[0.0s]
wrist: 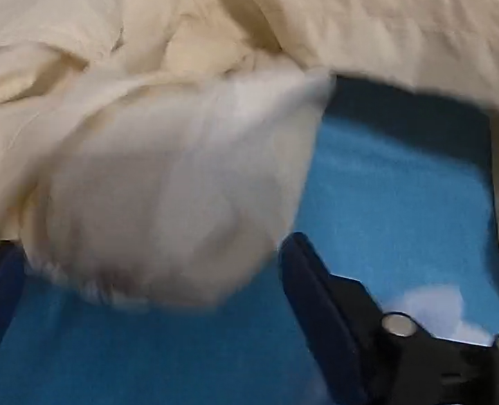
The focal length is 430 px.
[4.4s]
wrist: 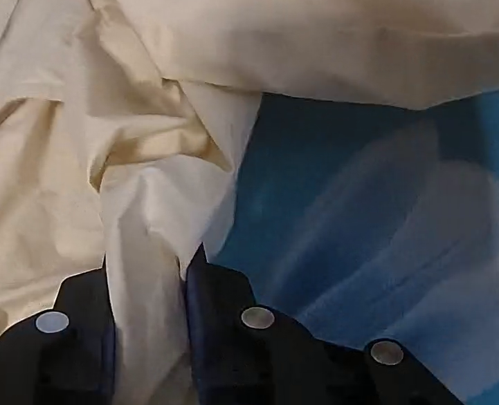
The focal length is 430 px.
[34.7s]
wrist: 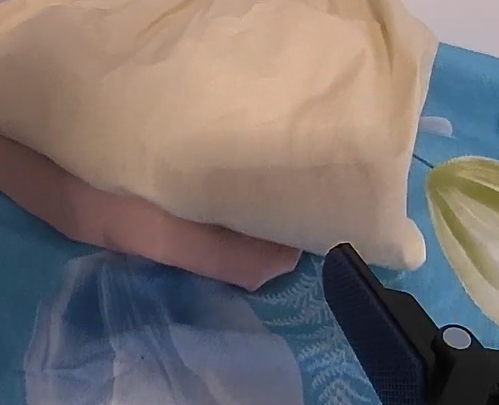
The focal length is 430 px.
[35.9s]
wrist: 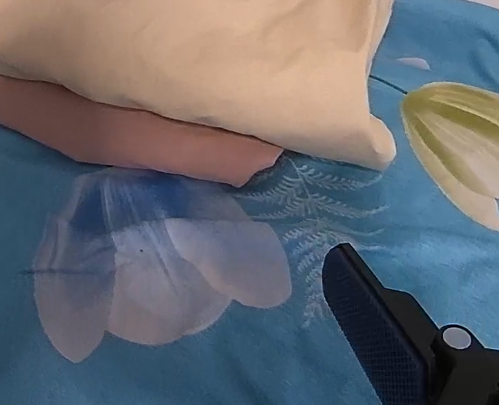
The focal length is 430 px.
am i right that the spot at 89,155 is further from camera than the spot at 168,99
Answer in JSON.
{"estimate": true}

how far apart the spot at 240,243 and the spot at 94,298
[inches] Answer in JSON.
{"estimate_in": 2.9}

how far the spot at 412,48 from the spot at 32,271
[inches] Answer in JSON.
{"estimate_in": 12.8}

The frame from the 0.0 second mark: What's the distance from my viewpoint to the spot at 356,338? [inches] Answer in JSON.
{"estimate_in": 3.1}

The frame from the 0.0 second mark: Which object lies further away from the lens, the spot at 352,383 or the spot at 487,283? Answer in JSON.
{"estimate": "spot at 487,283"}

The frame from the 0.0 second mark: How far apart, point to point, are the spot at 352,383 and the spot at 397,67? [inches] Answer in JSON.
{"estimate_in": 4.7}

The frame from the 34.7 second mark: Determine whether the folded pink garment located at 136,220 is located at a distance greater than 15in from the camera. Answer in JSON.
{"estimate": false}

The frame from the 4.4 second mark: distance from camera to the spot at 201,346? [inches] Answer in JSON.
{"estimate_in": 3.2}

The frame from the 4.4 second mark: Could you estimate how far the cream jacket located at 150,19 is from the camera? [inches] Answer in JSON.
{"estimate_in": 5.2}

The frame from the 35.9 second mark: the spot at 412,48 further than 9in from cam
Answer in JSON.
{"estimate": true}

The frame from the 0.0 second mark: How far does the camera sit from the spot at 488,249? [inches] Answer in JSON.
{"estimate_in": 6.4}

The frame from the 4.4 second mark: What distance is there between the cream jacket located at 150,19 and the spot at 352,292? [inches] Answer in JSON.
{"estimate_in": 4.3}

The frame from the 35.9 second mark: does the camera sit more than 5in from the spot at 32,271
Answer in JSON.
{"estimate": true}

